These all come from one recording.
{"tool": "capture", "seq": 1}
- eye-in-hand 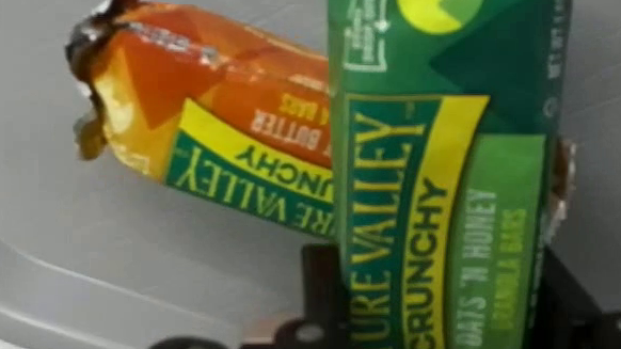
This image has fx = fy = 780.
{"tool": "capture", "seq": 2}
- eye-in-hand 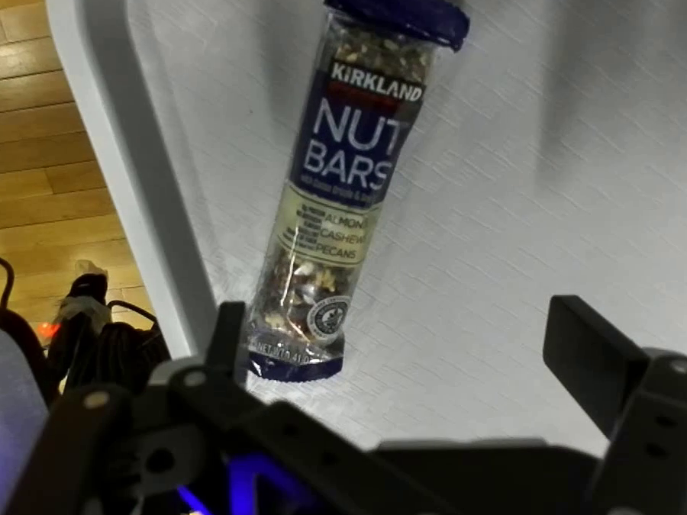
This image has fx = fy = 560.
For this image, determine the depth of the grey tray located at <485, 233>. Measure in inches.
around 8.8 inches
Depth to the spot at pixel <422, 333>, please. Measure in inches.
around 9.5 inches
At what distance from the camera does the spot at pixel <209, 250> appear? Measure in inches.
around 8.7 inches
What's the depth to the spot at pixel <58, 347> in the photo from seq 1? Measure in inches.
around 8.7 inches
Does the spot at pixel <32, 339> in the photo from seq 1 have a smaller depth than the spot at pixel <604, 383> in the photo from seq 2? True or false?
false
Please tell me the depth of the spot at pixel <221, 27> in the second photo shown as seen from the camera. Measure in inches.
around 7.3 inches
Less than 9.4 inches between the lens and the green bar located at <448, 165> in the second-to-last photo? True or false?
true
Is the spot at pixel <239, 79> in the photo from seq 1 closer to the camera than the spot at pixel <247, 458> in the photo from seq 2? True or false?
false
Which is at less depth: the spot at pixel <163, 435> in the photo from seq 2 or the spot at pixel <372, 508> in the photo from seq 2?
the spot at pixel <372, 508> in the photo from seq 2
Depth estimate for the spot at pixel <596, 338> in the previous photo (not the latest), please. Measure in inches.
around 4.9 inches
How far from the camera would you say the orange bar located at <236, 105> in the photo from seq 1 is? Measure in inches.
around 7.0 inches
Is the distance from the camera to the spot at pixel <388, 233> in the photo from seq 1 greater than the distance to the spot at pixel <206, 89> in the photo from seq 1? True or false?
false
